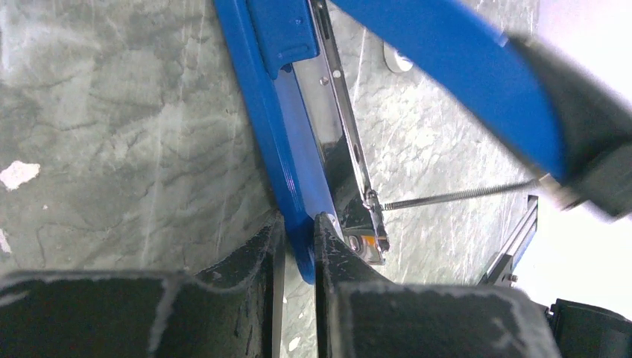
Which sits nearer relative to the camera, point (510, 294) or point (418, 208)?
point (510, 294)

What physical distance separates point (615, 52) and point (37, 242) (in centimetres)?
65.5

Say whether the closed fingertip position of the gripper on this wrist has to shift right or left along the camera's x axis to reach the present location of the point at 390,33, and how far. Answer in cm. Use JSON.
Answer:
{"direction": "right", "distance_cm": 2.8}

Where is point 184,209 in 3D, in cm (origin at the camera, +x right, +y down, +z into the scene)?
(-4.9, 1.1, 12.1)

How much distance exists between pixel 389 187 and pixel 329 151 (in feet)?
0.318

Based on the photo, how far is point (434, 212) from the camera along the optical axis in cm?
28.0

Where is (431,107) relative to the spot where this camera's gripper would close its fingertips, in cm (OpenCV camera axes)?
(9.7, -7.5, 10.2)

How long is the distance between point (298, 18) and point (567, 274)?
0.717 m

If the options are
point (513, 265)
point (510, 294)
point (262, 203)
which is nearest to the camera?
point (510, 294)

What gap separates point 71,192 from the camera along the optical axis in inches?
3.77

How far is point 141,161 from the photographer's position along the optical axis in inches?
4.28

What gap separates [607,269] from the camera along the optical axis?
0.548m

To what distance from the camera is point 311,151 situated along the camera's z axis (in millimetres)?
137

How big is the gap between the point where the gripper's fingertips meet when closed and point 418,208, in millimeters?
138

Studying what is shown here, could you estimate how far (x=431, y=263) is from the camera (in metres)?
0.287

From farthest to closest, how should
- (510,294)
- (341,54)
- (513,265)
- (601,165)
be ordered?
(513,265)
(341,54)
(601,165)
(510,294)

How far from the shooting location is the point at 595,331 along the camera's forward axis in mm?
315

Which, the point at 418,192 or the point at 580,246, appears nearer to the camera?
the point at 418,192

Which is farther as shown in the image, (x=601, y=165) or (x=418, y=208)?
(x=418, y=208)

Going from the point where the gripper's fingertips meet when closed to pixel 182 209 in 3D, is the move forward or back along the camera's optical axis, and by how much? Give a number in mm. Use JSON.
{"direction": "back", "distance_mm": 29}

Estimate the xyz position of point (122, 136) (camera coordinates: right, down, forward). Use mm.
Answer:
(-63, -15, 104)

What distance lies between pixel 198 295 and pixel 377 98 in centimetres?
18.1

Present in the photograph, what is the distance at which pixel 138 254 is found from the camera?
0.365 feet

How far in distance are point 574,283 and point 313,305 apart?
2.113ft

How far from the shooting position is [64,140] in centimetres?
9.3

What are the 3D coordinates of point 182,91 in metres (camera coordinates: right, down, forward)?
(-0.048, -0.032, 0.116)

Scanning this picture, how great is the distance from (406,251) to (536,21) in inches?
16.43
